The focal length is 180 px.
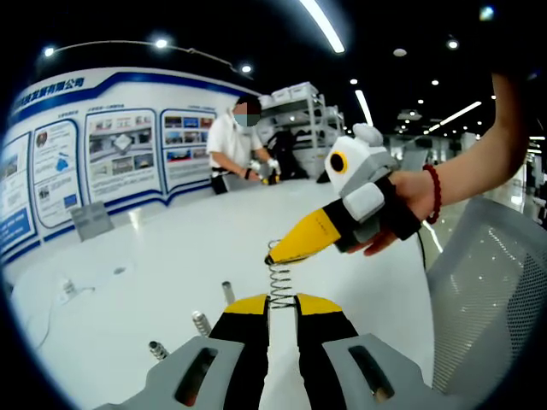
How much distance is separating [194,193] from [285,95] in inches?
75.37

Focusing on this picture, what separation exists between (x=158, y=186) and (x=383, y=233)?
2.328 m

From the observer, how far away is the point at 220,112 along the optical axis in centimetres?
251.9

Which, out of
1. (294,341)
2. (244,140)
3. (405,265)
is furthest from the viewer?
(244,140)

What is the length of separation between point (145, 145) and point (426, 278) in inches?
96.60

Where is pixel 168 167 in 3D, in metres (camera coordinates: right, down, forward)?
(-1.379, -0.525, 1.956)

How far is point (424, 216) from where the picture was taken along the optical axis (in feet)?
0.528

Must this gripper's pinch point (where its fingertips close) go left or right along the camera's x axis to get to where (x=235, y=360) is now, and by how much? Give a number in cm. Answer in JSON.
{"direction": "left", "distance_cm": 1.8}

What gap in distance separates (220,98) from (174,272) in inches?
117.01

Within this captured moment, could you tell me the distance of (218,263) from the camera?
36.2cm

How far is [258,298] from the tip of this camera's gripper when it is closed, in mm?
24

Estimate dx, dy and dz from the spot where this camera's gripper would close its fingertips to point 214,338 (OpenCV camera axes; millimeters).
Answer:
(-30, -4, -57)

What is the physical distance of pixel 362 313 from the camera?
0.628ft

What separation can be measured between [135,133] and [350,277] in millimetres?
2351

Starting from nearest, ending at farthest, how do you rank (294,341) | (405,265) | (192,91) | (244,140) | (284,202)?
(294,341), (405,265), (284,202), (244,140), (192,91)

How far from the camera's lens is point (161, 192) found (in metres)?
1.914

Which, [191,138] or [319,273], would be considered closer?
[319,273]

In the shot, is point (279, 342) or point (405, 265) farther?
point (405, 265)

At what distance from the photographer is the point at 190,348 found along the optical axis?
1.89 inches

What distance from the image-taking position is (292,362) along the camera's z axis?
14.0 cm

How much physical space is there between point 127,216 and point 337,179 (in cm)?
221.5

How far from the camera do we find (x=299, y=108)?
239.2cm

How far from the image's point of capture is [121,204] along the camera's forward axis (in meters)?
1.460

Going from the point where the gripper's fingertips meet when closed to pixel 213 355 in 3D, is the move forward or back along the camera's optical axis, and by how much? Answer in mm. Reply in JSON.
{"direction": "back", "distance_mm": 66}

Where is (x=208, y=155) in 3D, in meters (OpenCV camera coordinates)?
(-1.027, -0.797, 2.488)

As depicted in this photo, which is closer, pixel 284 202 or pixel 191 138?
pixel 284 202

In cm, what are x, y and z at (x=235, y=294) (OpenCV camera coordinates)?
(-6.8, 13.7, 26.4)
